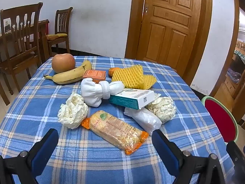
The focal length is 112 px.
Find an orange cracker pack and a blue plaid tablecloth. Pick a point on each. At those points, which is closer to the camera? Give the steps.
Orange cracker pack: at (116, 132), depth: about 16.6 cm
Blue plaid tablecloth: at (88, 168), depth: about 13.6 cm
Depths: 13.6 < 16.6
Answer: blue plaid tablecloth
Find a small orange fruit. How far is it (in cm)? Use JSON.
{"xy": [112, 72], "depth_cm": 30.4}
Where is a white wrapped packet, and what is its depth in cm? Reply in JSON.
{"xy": [143, 118], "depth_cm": 18.2}
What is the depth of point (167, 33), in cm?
115.6
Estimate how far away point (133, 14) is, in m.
1.043
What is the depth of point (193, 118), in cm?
21.8
